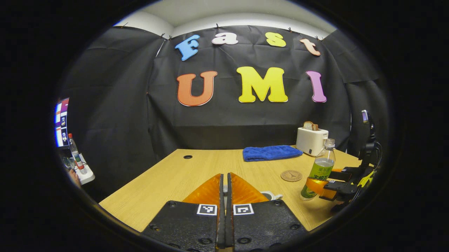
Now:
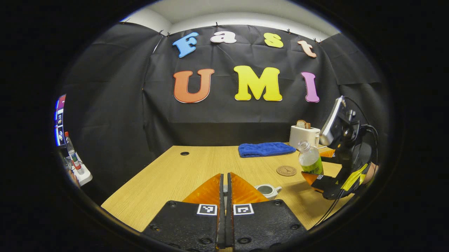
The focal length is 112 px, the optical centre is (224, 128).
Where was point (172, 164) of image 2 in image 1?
[174, 166]
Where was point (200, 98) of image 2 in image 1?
[204, 101]
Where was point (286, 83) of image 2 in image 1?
[291, 83]
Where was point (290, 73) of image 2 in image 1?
[295, 72]
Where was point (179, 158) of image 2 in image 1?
[182, 161]
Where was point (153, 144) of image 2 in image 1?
[157, 147]
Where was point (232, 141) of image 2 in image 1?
[236, 144]
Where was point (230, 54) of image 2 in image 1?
[232, 56]
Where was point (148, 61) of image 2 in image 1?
[152, 65]
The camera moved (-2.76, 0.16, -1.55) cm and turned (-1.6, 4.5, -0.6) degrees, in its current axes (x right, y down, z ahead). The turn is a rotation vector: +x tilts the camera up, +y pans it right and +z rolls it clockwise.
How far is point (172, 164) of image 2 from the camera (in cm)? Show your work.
Match in image 1: (174, 166)
Lens distortion: too large to triangulate
Depth ≈ 44.8 cm
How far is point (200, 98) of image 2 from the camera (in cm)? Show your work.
Match in image 1: (204, 101)
Lens distortion: too large to triangulate
Depth ≈ 70.1 cm
